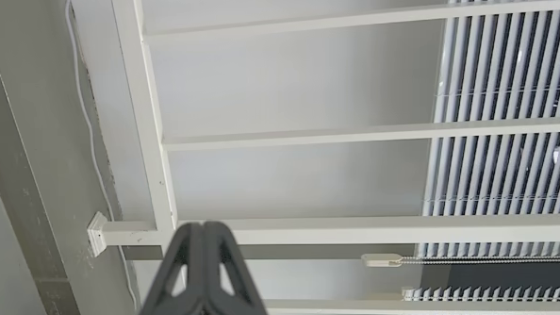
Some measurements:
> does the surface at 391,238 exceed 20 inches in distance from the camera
Yep
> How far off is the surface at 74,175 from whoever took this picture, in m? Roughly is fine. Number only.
0.83
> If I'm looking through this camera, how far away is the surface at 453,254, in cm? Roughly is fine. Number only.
103
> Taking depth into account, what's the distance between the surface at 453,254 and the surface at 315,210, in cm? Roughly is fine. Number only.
30
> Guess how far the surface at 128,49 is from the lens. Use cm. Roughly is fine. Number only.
73
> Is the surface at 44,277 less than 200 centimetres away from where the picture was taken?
Yep
